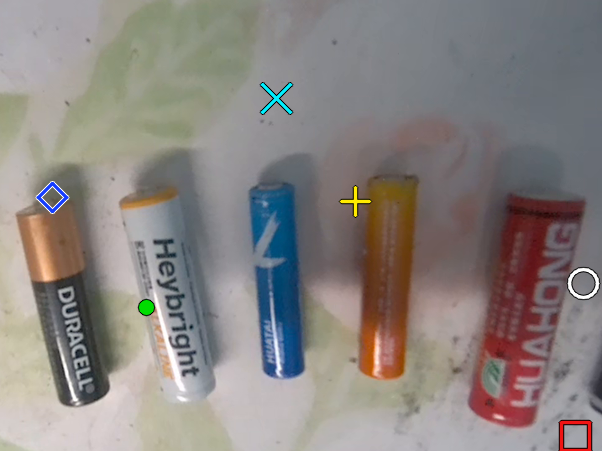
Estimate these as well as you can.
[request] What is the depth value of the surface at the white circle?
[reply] About 5.9 inches
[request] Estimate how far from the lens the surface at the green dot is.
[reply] About 5.1 inches
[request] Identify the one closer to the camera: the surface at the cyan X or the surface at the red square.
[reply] The surface at the cyan X
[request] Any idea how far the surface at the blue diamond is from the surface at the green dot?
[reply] About 1.4 inches
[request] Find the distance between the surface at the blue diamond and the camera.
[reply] About 5.2 inches
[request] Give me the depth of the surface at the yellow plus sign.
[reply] About 5.5 inches
